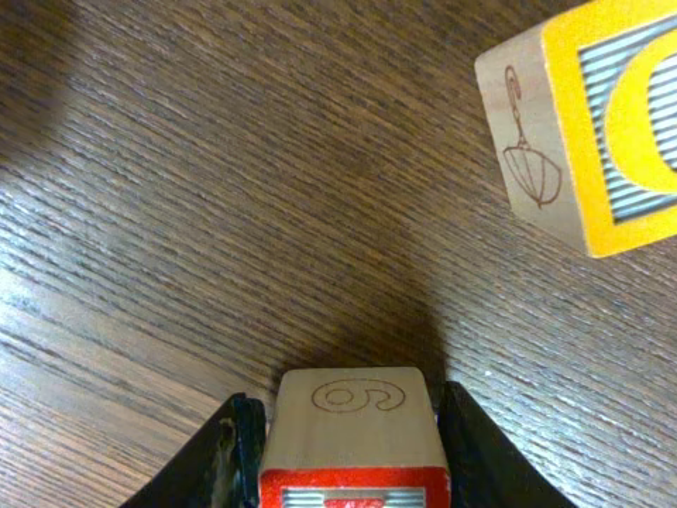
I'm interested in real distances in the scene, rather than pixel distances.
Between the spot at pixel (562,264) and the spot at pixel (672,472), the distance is 0.058 metres.
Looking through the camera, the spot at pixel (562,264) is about 0.091 metres away.
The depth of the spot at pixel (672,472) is 0.103 metres.
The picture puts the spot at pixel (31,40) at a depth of 0.083 metres.
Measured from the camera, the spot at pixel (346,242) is 0.092 metres away.
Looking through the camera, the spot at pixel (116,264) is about 0.094 metres away.
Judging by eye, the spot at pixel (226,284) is 0.095 metres from the camera.
